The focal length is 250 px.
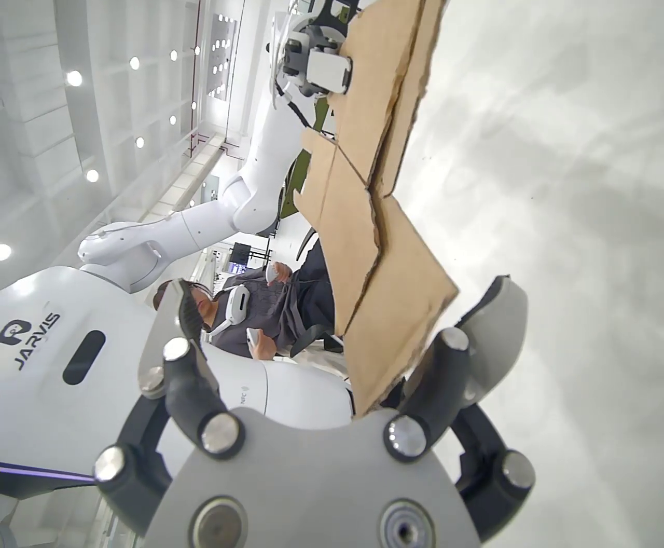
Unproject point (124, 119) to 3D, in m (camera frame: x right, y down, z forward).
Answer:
(-3.781, -2.743, 4.461)

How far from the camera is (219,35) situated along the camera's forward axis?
5464 mm

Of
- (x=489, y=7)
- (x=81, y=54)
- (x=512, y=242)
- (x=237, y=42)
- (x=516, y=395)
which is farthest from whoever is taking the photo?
(x=237, y=42)

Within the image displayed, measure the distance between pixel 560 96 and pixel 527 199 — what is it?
110 millimetres

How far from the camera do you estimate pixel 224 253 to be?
18.796 ft

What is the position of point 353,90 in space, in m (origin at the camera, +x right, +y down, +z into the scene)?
(0.019, -0.107, 0.149)

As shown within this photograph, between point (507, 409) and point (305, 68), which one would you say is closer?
point (305, 68)

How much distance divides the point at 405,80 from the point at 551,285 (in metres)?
0.23

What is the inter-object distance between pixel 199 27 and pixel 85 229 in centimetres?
526.7

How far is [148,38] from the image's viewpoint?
14.210 feet

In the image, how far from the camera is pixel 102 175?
4.38 meters

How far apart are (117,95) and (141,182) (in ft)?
5.64

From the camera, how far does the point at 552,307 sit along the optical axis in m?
0.21

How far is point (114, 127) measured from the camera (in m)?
4.33

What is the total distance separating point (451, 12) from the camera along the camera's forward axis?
0.43m

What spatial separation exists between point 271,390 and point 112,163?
6.06 meters

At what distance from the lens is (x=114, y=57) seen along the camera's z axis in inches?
151.55

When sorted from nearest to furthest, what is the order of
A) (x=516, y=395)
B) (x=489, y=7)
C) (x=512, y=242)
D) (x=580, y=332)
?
(x=580, y=332), (x=516, y=395), (x=512, y=242), (x=489, y=7)

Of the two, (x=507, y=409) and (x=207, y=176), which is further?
(x=207, y=176)

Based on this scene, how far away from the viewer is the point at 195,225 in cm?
51.5

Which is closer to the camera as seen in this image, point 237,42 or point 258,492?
point 258,492

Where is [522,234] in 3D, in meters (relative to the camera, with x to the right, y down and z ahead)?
(0.215, -0.030, 0.249)

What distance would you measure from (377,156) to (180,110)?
25.478ft
